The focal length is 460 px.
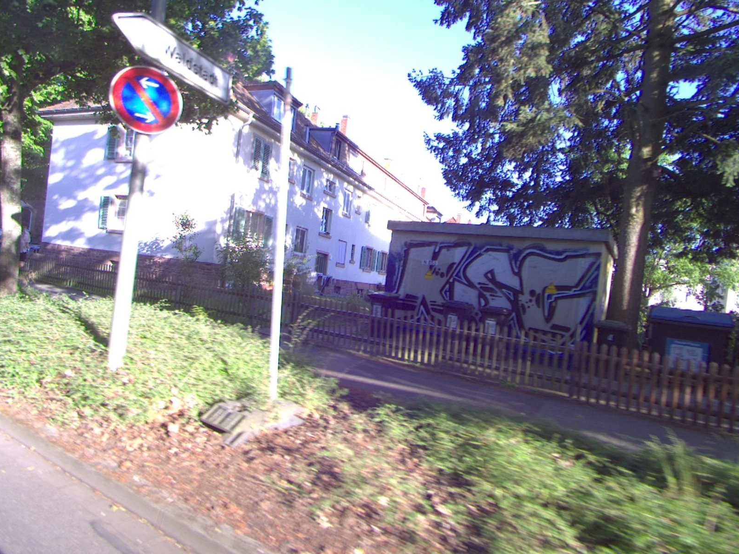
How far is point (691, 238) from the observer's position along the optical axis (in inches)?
668

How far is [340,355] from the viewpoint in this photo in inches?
315

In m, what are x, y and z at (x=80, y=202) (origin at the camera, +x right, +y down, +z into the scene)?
(-12.37, -3.05, 19.43)

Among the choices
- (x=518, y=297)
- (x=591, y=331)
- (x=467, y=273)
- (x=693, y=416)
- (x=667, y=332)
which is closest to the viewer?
(x=693, y=416)

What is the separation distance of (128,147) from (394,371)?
16925 millimetres

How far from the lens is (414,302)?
1100 centimetres

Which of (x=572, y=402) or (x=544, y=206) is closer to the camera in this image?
(x=572, y=402)

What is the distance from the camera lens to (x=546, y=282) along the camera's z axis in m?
9.48

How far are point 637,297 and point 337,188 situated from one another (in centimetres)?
1629

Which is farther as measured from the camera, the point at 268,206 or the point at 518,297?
the point at 268,206

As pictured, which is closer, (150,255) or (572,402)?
(572,402)

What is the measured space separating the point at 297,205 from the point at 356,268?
780cm

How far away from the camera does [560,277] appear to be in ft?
30.6

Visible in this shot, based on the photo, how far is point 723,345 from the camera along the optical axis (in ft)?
25.8

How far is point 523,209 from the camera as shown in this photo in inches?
732

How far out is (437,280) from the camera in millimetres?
10728

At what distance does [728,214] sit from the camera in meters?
13.4

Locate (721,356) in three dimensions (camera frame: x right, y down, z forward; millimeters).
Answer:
(6031, 1320, 7870)

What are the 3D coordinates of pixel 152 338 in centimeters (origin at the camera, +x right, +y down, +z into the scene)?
(-241, 66, 502)

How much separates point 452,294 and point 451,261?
2.46 feet

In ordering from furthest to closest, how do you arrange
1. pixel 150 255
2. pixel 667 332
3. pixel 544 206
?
pixel 150 255, pixel 544 206, pixel 667 332

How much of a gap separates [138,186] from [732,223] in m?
21.3

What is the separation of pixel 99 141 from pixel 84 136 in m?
1.03
